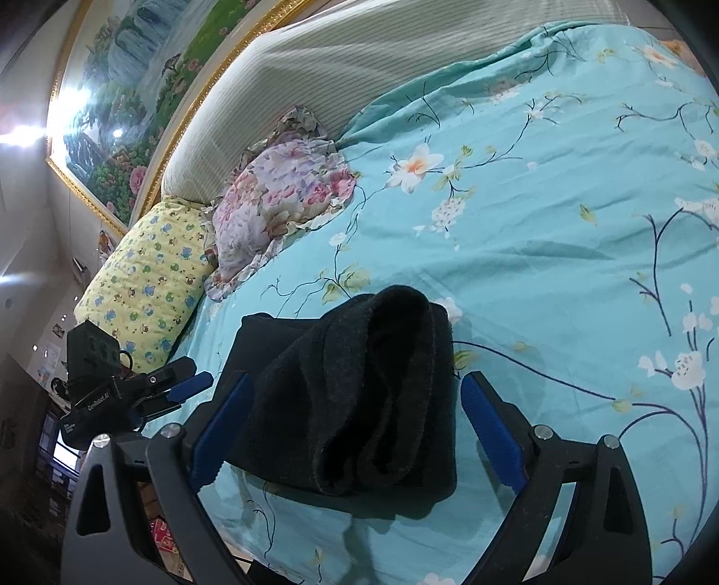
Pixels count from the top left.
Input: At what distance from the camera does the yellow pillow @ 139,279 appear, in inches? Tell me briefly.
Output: Roughly 23.0 inches.
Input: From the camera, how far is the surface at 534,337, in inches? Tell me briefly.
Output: About 5.4 inches from the camera.
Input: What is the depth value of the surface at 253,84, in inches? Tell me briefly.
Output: 17.3 inches or so.
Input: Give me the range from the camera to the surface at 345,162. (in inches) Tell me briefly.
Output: Close to 20.2 inches.
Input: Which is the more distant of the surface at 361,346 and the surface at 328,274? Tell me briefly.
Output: The surface at 328,274 sits farther back.
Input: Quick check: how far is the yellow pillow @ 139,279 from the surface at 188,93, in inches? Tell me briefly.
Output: It's about 25.3 inches.
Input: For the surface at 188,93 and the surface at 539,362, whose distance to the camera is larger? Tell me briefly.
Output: The surface at 188,93.
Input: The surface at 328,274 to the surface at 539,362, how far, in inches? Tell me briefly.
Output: 11.2 inches or so.
